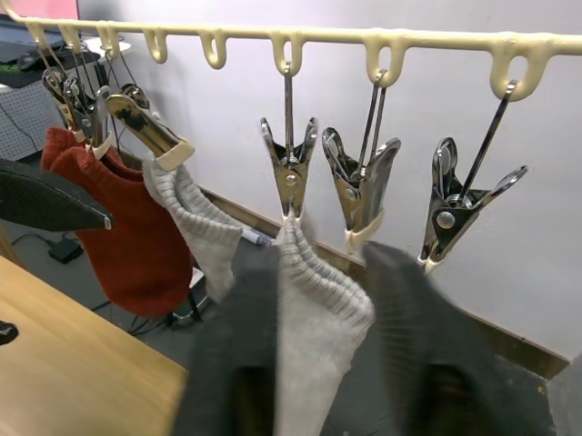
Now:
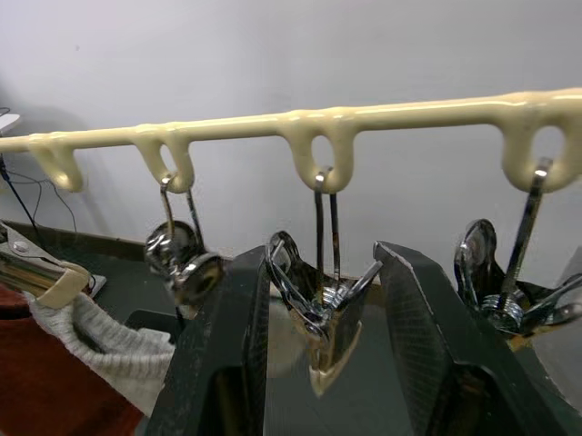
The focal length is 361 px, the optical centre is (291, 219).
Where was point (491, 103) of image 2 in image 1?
moved
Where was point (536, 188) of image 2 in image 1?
moved
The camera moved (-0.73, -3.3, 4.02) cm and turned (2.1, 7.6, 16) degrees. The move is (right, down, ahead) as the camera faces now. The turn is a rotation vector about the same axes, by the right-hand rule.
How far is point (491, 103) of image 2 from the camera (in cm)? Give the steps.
In image 1: it moved, so can't triangulate
Depth ≈ 9.0 cm
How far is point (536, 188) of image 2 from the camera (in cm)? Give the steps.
In image 1: it moved, so can't triangulate
Depth ≈ 9.8 cm
